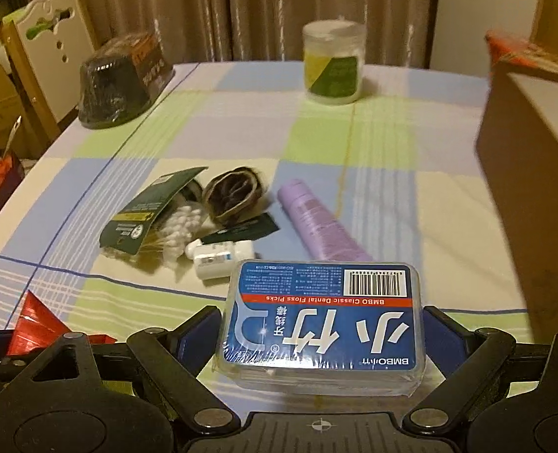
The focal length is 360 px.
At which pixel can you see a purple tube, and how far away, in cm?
(322, 222), 30.2 cm

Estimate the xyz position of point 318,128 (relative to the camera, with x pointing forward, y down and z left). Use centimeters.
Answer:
(43.2, -11.8, -4.6)

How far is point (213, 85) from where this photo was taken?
1.776 ft

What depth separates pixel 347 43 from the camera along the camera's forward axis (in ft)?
1.363

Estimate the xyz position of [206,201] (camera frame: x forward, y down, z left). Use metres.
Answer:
(0.305, -0.021, 0.061)

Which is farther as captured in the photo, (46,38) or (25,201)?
(46,38)

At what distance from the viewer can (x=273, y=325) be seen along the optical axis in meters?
0.128

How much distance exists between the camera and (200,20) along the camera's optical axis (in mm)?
1341

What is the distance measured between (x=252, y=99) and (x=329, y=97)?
4.31 inches

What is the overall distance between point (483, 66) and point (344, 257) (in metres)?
0.763

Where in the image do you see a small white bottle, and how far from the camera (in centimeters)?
[219, 254], 27.9 centimeters

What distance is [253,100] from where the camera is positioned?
0.494 m

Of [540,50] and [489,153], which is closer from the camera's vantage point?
[489,153]

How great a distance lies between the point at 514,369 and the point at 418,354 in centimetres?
4.3

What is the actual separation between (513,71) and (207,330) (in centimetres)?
38.2

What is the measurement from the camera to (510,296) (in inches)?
9.87

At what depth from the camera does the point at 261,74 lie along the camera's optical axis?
559 mm

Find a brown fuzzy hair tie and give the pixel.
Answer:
[233,195]

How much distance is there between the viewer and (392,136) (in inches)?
16.26

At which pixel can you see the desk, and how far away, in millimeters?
(371, 139), 412 millimeters

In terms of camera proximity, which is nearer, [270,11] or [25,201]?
[25,201]
